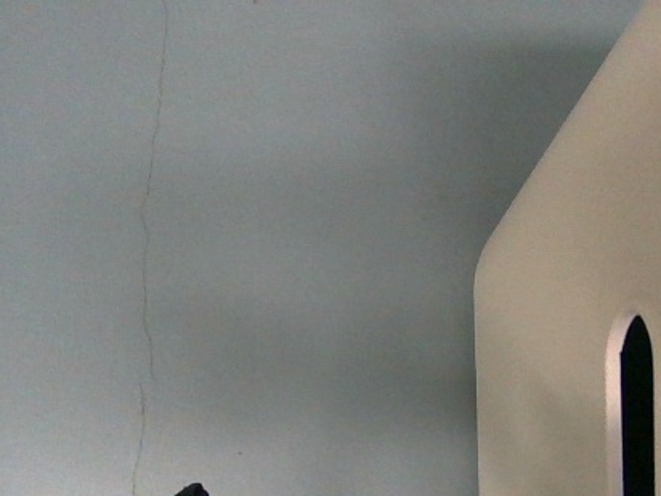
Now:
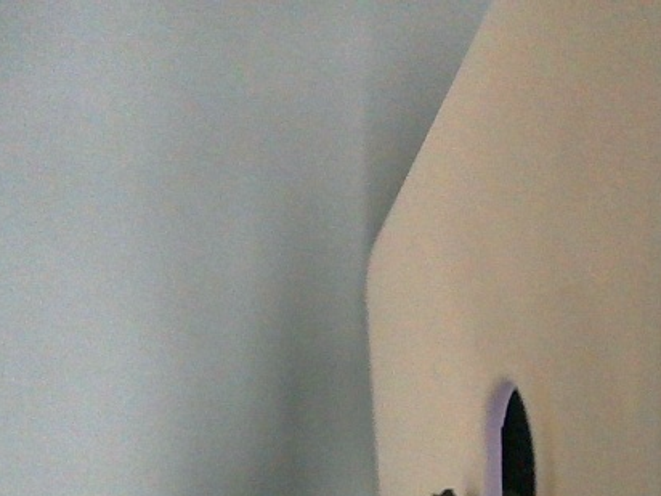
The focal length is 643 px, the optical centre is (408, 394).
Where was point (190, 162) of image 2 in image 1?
[270, 60]
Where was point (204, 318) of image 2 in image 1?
[277, 233]
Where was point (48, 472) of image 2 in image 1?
[94, 390]
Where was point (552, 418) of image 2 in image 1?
moved
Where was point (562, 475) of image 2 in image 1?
moved
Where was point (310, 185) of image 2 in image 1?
[402, 98]
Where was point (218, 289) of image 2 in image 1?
[295, 203]
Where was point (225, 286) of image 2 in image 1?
[302, 200]
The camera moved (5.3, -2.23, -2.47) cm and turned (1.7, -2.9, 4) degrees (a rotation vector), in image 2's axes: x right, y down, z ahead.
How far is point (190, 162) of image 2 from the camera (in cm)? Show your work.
Same point in image 1: (270, 60)
Lens distortion: small
With the camera's turn undone = (270, 60) rotated by (-1.7, 2.9, -4) degrees = (284, 96)
Parallax in x = 284 − 190 = 94 px
Pixels from centre = 284 − 408 = -124 px
Depth = (focal length × move right − pixels from centre × move ahead) / parallax = (643 × 5.3 − (-124) × (-2.47)) / 94 = (3407.9 − 306.28) / 94 = 3101.62 / 94 = 33.0 cm
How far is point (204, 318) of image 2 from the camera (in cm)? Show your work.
Same point in image 1: (277, 233)
Lens distortion: small
With the camera's turn undone = (277, 233) rotated by (-1.7, 2.9, -4) degrees = (301, 263)
Parallax in x = 301 − 204 = 97 px
Pixels from centre = 301 − 408 = -107 px
Depth = (focal length × move right − pixels from centre × move ahead) / parallax = (643 × 5.3 − (-107) × (-2.47)) / 97 = (3407.9 − 264.29) / 97 = 3143.61 / 97 = 32.4 cm
